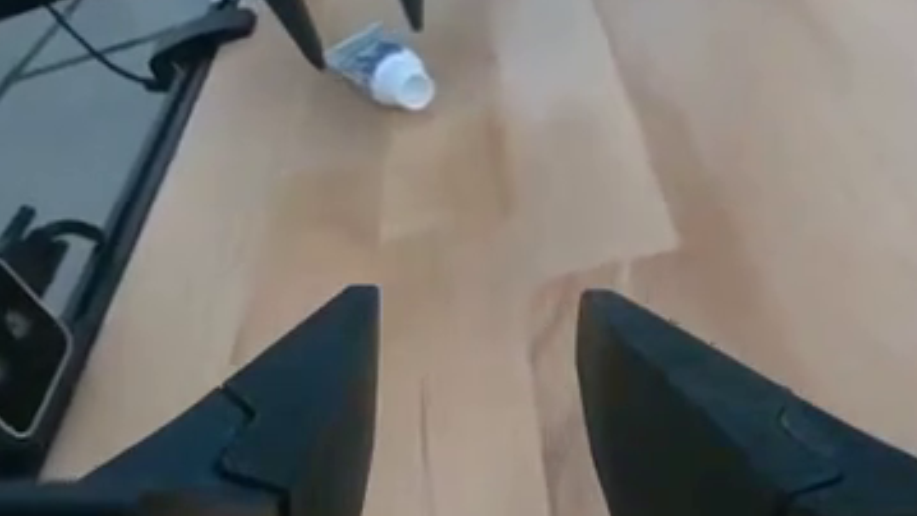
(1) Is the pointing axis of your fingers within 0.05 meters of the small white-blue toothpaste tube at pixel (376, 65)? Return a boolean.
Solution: true
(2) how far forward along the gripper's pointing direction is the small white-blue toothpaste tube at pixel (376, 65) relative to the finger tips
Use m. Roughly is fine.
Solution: around 0.23 meters
